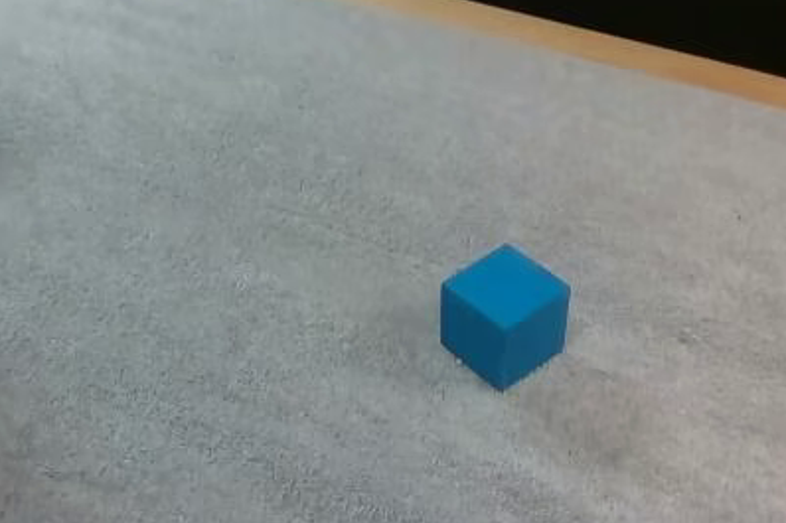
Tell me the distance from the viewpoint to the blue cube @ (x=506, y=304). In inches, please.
About 20.4 in.
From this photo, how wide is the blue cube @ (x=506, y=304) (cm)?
About 5.7 cm.
